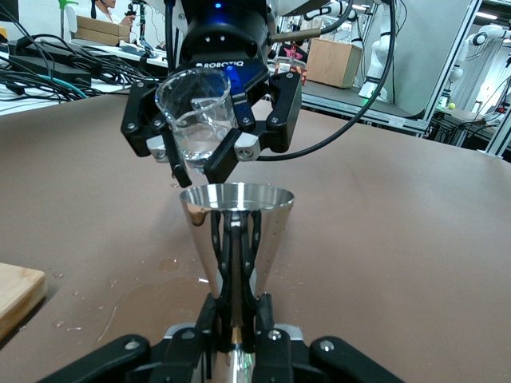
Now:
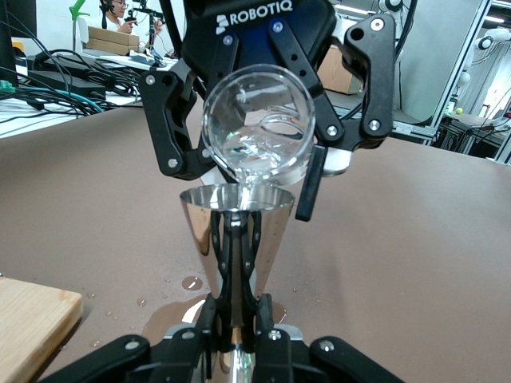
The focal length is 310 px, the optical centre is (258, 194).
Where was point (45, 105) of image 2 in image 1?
[26, 90]
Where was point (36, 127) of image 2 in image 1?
[13, 111]
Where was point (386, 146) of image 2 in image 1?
[377, 138]
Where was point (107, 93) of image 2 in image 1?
[93, 80]
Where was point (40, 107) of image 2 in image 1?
[20, 91]
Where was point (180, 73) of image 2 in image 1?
moved
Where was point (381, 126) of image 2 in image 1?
moved
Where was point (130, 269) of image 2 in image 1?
[103, 250]
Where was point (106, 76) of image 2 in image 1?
[92, 63]
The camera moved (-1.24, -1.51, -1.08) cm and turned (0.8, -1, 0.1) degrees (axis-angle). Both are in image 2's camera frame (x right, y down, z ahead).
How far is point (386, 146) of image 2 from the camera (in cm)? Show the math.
In image 1: (377, 138)
Lens distortion: small
Corrected for the turn = (377, 138) rotated by (-0.8, 1, -0.1) degrees = (383, 142)
Shift in y = 142 − 146 = -4 px, too small to triangulate
Estimated depth ≈ 97.1 cm
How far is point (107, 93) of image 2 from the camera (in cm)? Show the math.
In image 1: (93, 80)
Lens distortion: small
Corrected for the turn = (93, 80) rotated by (-0.8, 1, -0.1) degrees = (100, 86)
Shift in x = 100 − 107 = -7 px, too small to triangulate
Estimated depth ≈ 87.6 cm
